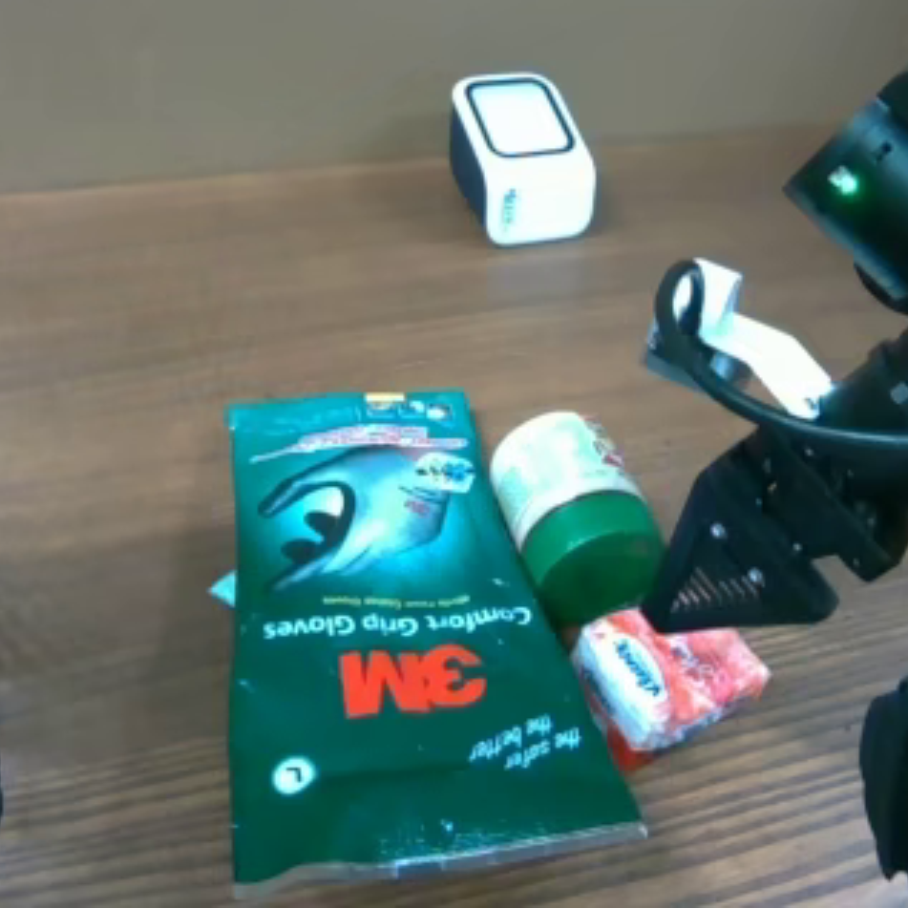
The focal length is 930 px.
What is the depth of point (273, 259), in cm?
68.0
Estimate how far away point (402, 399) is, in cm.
53.6
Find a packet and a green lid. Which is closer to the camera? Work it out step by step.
Packet: pixel (419, 751), depth ≈ 33.8 cm
Green lid: pixel (597, 545), depth ≈ 41.8 cm
Depths: 33.8 < 41.8
Answer: packet
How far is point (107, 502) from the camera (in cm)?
49.4
